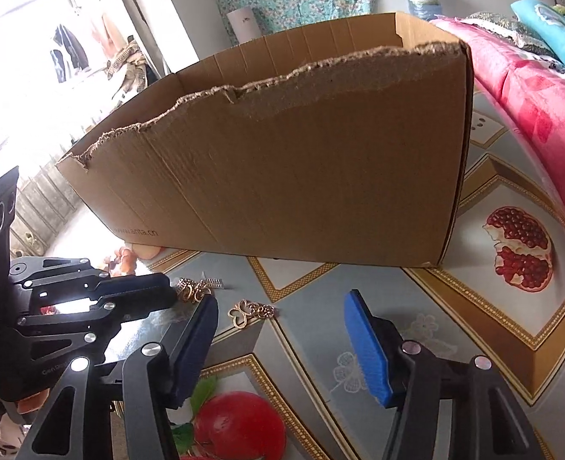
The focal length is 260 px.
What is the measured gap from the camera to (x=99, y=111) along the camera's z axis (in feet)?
6.590

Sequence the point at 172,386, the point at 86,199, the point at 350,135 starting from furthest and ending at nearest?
the point at 86,199 → the point at 350,135 → the point at 172,386

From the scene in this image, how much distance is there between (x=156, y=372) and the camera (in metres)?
0.064

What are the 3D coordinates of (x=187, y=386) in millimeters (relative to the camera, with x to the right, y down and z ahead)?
(-31, 51, 70)

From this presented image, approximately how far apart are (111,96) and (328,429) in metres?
2.365

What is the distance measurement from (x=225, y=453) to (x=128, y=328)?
0.403 ft

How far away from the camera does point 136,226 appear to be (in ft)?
0.668

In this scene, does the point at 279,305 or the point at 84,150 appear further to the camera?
the point at 84,150

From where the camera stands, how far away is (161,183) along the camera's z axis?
142 millimetres

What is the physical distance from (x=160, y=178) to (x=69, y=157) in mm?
103

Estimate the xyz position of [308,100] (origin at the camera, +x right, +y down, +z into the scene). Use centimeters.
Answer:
(0.9, -4.3, 8.0)

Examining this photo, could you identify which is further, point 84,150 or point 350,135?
point 84,150

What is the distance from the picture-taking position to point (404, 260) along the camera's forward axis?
0.132 meters

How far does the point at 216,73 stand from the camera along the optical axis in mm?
296

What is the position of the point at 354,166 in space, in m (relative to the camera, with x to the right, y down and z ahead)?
(0.028, -0.024, 0.096)

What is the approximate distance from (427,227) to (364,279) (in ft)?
0.160

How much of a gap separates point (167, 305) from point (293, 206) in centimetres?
11.6

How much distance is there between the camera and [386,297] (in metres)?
0.129

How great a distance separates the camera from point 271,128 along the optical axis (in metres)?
0.093

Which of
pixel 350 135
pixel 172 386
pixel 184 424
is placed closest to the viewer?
pixel 172 386

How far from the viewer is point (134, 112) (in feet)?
0.843

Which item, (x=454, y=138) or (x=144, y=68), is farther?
(x=144, y=68)

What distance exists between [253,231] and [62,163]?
0.186m
